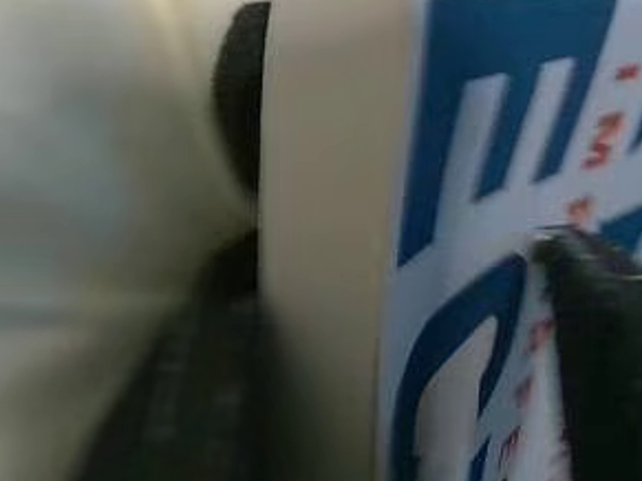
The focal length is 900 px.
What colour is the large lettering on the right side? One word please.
Blue

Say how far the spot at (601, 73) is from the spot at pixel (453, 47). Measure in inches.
1.3 inches

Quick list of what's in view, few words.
Pale panel, printed white surface, blurry dark shapes

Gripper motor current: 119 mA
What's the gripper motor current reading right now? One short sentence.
The gripper motor current is 119 mA.

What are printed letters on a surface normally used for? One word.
Labelling

